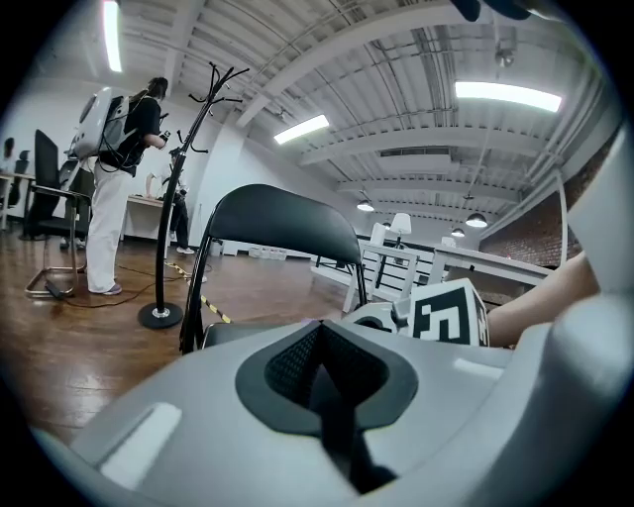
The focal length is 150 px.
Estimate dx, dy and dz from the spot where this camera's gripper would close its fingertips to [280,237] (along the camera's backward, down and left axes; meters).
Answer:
(-0.265, -0.086, 0.102)

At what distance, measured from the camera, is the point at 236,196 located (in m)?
0.336

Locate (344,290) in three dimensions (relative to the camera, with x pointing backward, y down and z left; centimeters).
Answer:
(-231.3, 65.0, -42.5)

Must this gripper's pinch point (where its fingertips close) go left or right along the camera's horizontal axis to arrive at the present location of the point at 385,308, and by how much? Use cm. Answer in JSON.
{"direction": "right", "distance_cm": 8.1}

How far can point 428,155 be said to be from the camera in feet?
7.025

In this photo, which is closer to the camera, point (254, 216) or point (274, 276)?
point (254, 216)

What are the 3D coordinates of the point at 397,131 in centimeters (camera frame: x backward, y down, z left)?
(-208.4, -214.7, -144.5)

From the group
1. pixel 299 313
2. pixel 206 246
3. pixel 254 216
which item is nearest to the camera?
pixel 206 246

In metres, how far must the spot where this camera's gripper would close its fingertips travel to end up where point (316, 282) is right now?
2.353

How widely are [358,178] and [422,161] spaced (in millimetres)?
2201

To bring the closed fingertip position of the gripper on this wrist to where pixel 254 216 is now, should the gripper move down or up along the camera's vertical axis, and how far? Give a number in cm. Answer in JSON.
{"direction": "up", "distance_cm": 13.6}

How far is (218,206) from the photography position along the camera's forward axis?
0.307 m

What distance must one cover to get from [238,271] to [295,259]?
84.10 inches

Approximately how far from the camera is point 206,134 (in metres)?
1.971

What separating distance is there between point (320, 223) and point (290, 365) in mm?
401

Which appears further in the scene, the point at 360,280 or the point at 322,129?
the point at 322,129

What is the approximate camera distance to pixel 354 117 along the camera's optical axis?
2.089m

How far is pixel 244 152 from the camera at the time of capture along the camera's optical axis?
264.6 cm

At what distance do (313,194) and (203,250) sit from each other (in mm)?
4257

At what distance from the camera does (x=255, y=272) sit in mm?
2142

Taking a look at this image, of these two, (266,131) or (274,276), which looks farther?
(266,131)

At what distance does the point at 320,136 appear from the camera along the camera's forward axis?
110.50 inches

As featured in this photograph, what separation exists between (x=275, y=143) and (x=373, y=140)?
2237 mm

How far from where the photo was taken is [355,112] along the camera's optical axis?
6.512 feet

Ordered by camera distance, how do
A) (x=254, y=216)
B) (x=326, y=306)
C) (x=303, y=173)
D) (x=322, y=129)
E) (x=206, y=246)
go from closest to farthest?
(x=206, y=246) < (x=254, y=216) < (x=326, y=306) < (x=322, y=129) < (x=303, y=173)

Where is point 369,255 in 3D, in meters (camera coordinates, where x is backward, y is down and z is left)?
(-3.301, 0.138, -1.172)

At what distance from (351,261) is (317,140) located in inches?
140.08
